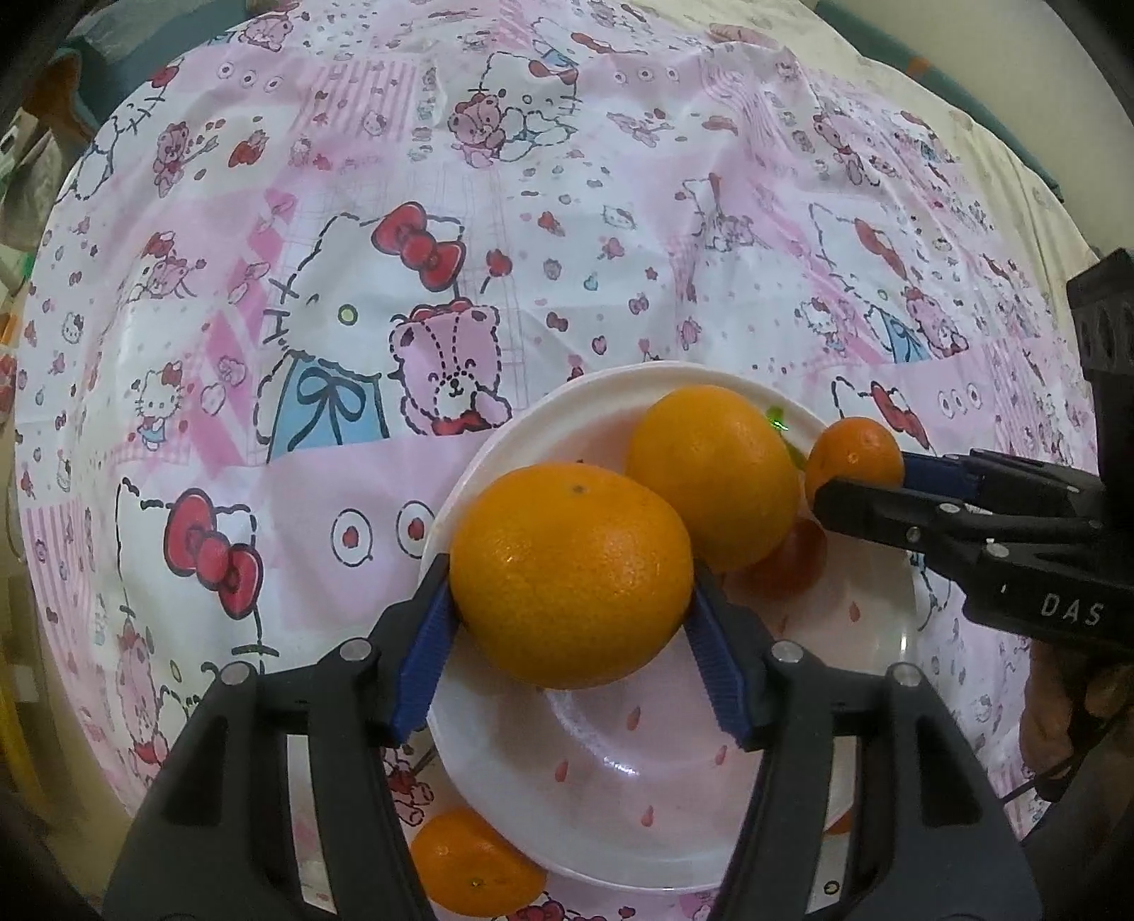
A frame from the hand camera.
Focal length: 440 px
**Question:** How wide do my fingers need to spread to hold the large orange at (x=573, y=564)? Use inches. Reply in plain English.
**Answer:** Best guess: 2.3 inches.

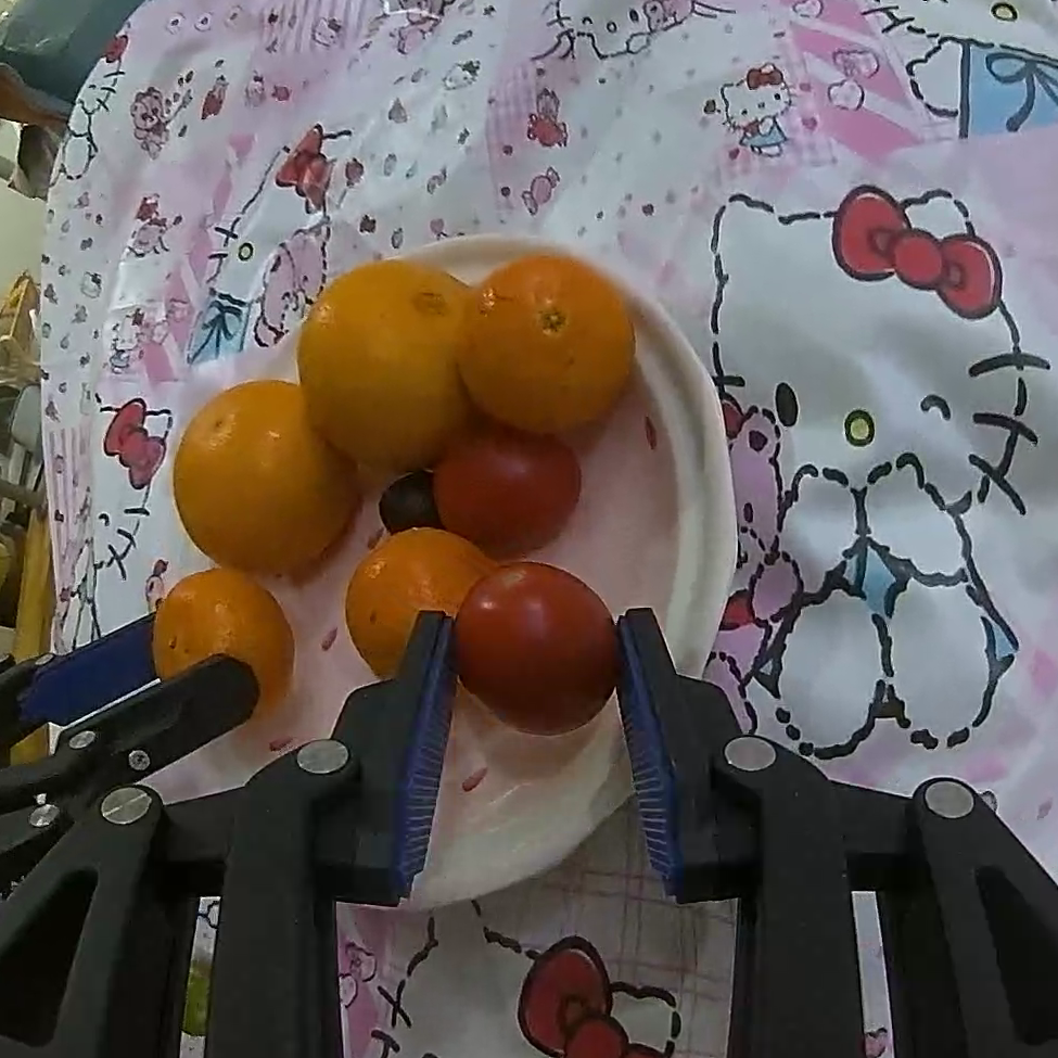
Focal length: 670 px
**Question:** How wide do my fingers need to spread to hold the dark red tomato at (x=535, y=638)? Use inches. Reply in plain English.
**Answer:** Best guess: 1.2 inches.

